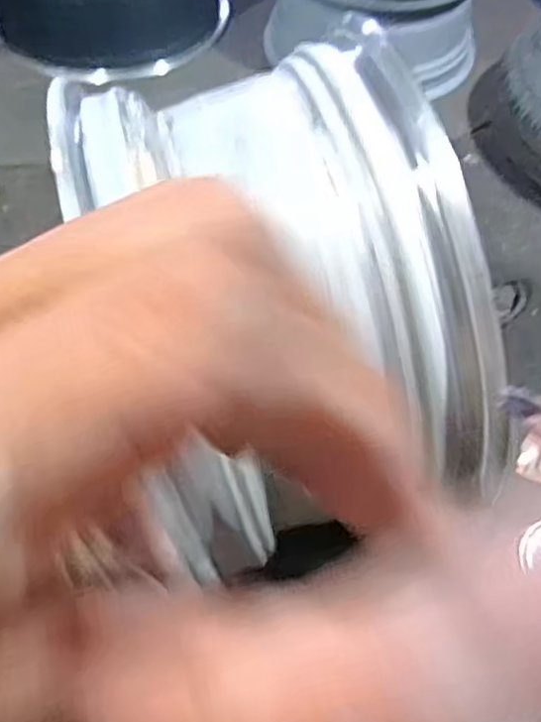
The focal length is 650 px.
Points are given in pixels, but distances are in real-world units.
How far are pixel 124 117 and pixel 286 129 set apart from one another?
111 mm

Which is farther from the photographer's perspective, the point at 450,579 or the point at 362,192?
the point at 450,579

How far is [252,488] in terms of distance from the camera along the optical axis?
45.1 centimetres

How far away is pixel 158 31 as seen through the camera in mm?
1396

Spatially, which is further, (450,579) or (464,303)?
(450,579)

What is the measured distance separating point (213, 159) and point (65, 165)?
0.10 metres

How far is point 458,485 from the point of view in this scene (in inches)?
19.81

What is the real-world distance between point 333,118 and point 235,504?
0.27 m

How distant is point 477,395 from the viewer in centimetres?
43.6

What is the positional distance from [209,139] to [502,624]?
2.072 feet

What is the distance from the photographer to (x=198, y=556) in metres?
0.45

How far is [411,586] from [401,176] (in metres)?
0.50

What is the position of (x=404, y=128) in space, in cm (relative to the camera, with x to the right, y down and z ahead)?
(9.1, -15.5, 41.9)

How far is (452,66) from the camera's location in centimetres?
125.6

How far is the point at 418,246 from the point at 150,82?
1.25 metres

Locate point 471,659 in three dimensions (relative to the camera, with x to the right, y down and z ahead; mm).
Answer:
(234, 343, 731)

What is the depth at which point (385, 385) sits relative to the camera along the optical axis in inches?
17.27

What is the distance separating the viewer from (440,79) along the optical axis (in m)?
1.25

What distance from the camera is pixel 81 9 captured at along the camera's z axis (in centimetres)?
135.6

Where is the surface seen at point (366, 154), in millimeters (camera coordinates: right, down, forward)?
(64, -136, 418)
